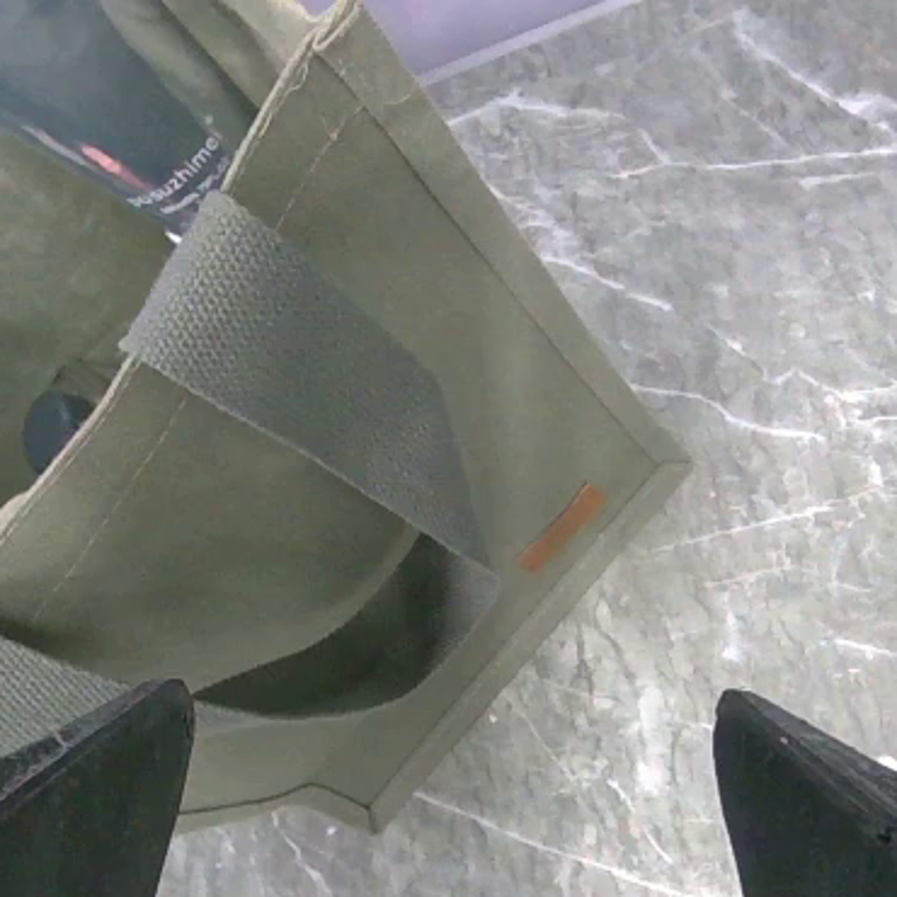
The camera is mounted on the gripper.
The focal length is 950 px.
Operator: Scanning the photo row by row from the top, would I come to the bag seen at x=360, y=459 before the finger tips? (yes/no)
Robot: yes
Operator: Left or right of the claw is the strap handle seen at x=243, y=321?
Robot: left
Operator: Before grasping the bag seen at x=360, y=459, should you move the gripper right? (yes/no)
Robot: no
